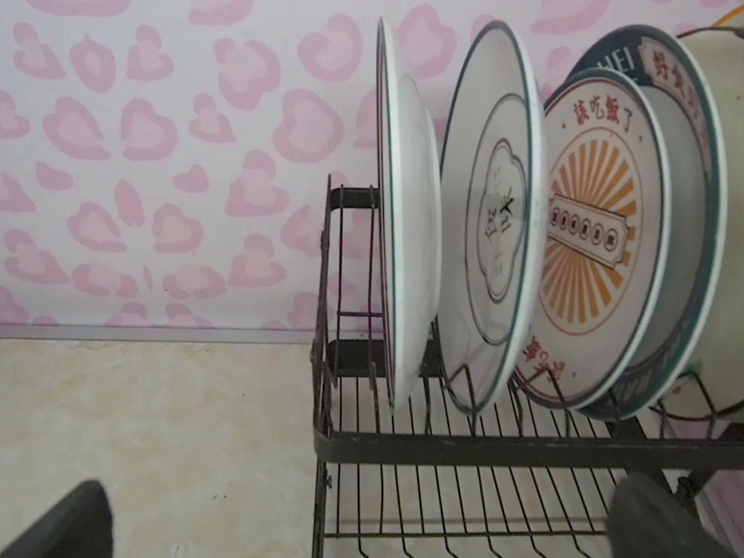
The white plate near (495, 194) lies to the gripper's right.
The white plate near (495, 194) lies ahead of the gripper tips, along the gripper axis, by 8.3 inches.
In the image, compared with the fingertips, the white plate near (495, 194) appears higher.
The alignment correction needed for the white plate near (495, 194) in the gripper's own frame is 3.3 inches right and 1.4 inches down.
